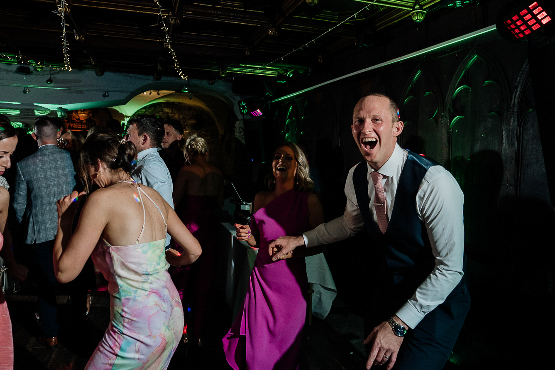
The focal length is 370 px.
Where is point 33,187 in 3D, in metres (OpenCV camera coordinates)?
(-2.04, 0.01, 3.04)

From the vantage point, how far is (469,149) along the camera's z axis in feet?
11.1

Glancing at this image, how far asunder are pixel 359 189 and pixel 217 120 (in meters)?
9.82

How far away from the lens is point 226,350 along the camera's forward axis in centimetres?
237

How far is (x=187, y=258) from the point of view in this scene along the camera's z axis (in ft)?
6.27

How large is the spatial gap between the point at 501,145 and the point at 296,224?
1890 millimetres

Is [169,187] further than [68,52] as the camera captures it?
No

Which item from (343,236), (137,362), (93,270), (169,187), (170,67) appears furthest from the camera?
(170,67)

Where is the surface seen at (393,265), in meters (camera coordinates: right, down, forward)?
(0.54, 0.37, 1.80)

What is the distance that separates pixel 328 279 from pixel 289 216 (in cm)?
150

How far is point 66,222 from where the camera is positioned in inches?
67.5

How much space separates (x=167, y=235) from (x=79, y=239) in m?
1.39

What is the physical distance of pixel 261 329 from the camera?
2244mm

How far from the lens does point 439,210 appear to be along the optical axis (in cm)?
157

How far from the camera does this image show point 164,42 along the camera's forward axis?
5456 millimetres

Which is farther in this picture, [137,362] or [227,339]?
[227,339]

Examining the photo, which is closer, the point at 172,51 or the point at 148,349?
the point at 148,349

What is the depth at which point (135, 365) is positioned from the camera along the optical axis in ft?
5.08

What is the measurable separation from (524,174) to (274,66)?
4813 millimetres

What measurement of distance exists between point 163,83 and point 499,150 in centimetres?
687

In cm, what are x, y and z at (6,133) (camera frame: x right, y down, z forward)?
(-125, -24, 166)

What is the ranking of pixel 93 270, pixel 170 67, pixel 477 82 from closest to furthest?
pixel 477 82 → pixel 93 270 → pixel 170 67

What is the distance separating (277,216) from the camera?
96.7 inches
